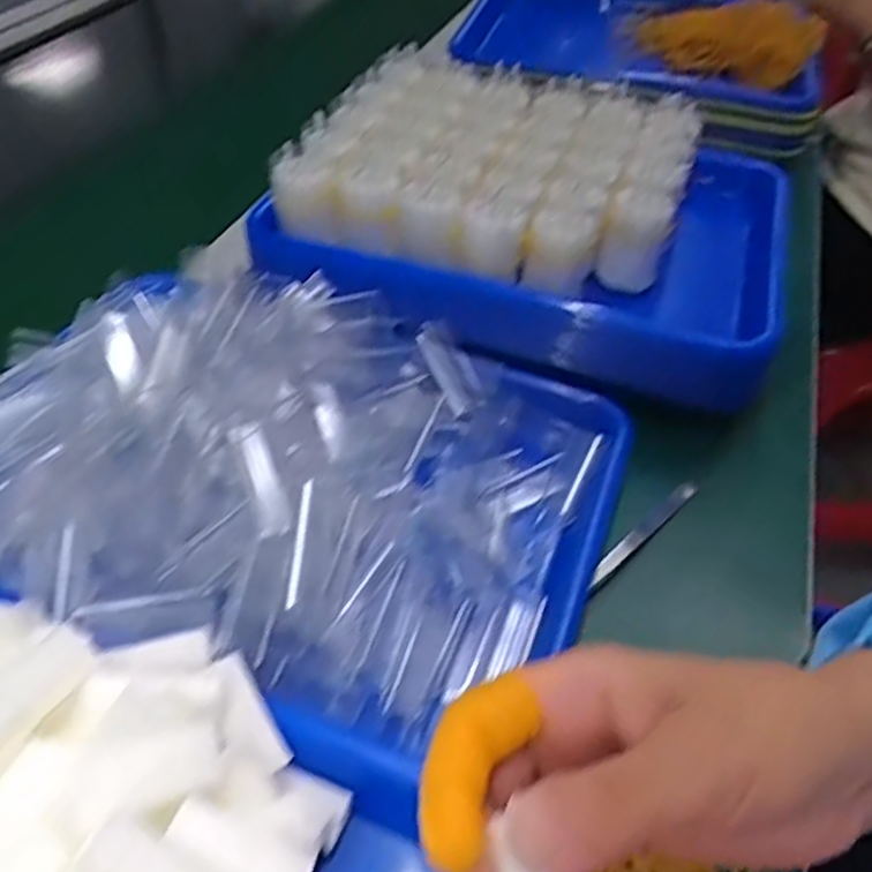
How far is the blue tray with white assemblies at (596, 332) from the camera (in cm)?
53.9
